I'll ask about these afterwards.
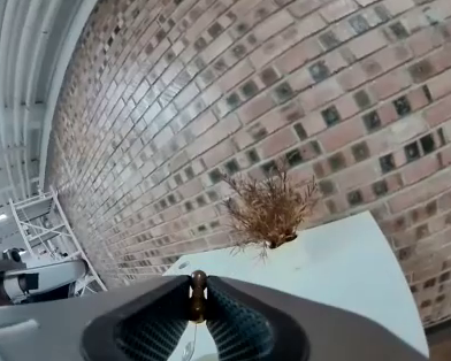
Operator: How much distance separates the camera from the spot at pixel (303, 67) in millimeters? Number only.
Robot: 425
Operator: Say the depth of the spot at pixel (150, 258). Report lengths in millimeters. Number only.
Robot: 988
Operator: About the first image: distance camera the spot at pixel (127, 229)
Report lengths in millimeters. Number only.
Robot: 1013
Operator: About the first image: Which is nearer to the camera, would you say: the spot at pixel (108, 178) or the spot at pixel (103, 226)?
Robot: spot at pixel (108, 178)
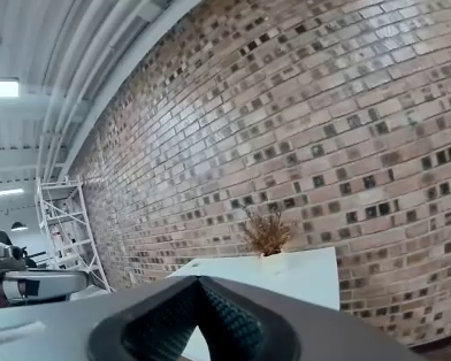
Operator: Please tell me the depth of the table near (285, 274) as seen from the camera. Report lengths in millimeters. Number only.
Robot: 582
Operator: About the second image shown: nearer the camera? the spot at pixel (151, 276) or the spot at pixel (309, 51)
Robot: spot at pixel (309, 51)
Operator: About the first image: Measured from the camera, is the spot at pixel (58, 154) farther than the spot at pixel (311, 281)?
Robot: Yes
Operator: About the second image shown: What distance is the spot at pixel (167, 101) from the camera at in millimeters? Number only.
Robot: 1084
